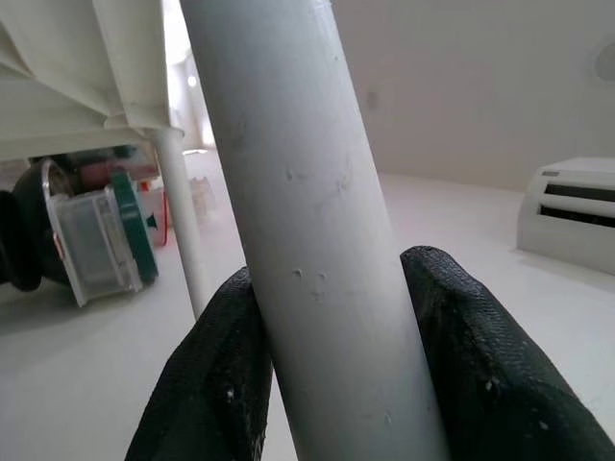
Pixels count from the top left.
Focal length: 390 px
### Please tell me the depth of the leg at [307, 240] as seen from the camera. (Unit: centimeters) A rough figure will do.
7 cm.

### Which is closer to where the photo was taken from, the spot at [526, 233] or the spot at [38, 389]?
That's the spot at [38, 389].

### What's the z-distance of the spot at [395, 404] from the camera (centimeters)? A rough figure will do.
Roughly 7 cm from the viewpoint.

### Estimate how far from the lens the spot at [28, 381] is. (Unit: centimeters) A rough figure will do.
The camera is 81 cm from the spot at [28, 381].

